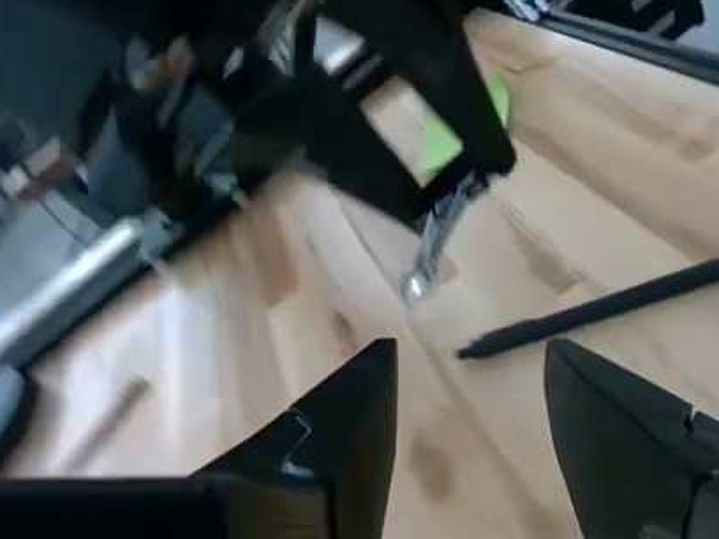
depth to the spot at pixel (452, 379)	0.295 meters.
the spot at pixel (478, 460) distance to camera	0.256 meters.
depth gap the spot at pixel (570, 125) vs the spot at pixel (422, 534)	0.114 meters.
